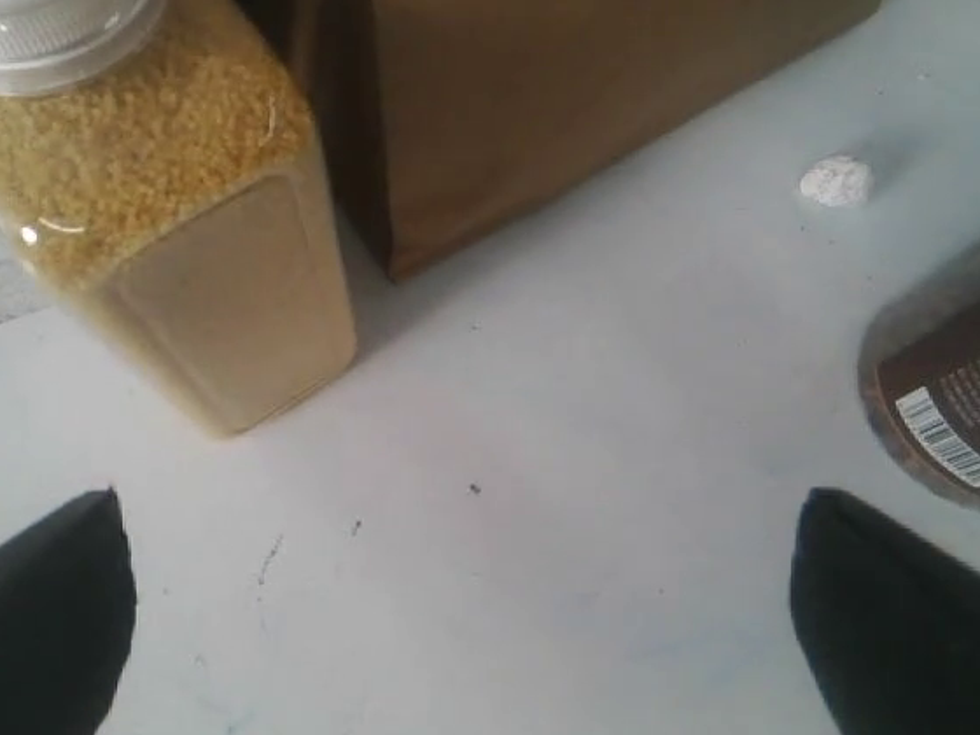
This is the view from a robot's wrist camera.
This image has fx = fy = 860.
Query: What forward advance puts the fingertips level with the bottle near x=142, y=186?
Result: 36 mm
Query: Would the gripper have to move left or right to meet the bottle near x=142, y=186?
Result: left
